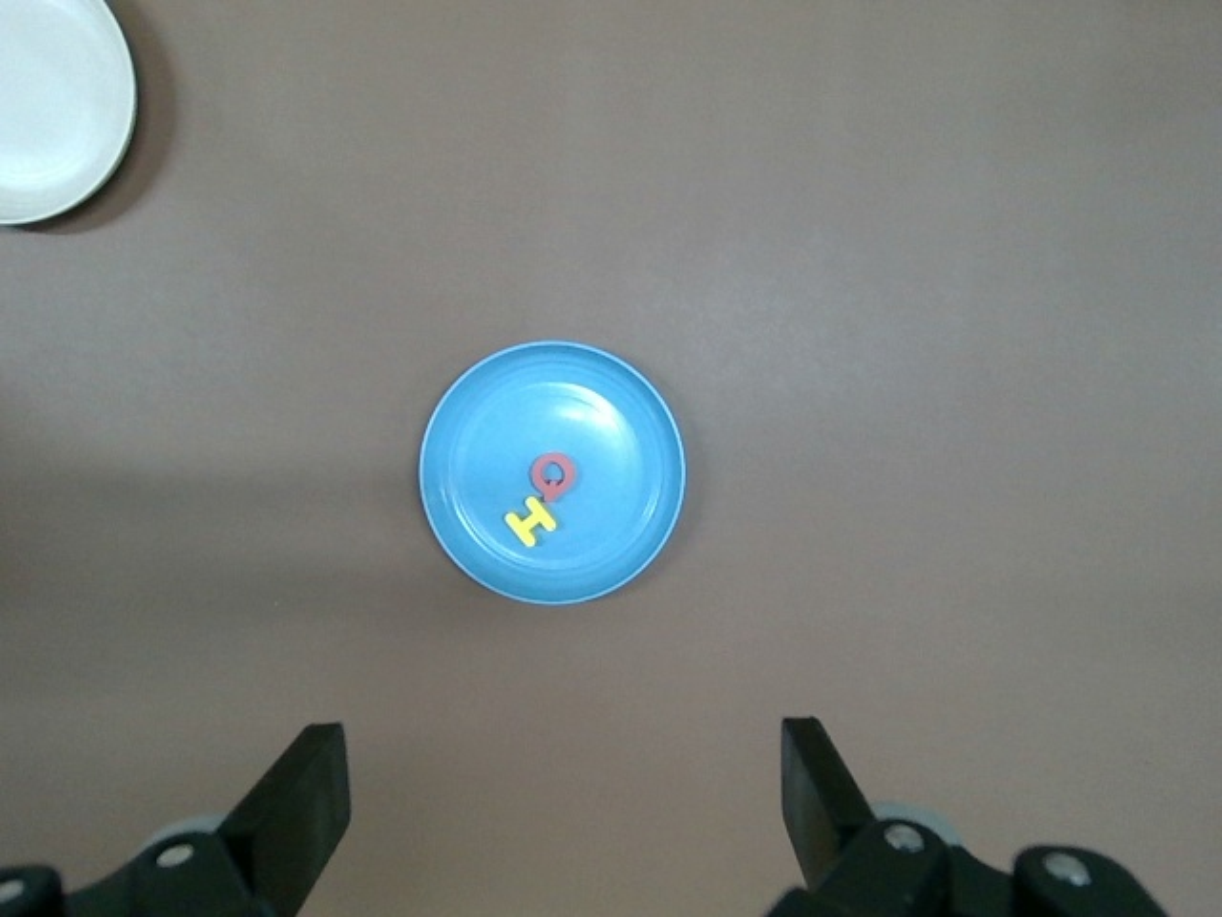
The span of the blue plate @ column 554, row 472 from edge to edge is 19.7 centimeters.
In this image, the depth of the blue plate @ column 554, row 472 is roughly 56.7 centimeters.
